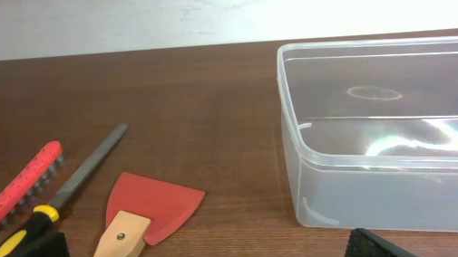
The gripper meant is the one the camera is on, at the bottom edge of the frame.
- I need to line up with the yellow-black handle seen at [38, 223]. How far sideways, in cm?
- Estimate: 16 cm left.
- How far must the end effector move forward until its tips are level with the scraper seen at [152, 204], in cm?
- About 16 cm, forward only.
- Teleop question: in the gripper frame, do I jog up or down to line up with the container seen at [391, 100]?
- It's down.
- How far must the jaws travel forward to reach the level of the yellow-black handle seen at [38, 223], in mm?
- 138 mm ahead.
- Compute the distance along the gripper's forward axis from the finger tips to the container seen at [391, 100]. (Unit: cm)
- Roughly 27 cm ahead of the tips.
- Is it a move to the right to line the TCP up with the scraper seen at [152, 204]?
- No.
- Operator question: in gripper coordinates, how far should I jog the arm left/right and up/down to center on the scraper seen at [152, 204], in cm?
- Move 6 cm left and 11 cm down.
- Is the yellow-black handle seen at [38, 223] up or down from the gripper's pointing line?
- Shift down.
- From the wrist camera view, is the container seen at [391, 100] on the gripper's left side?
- No.
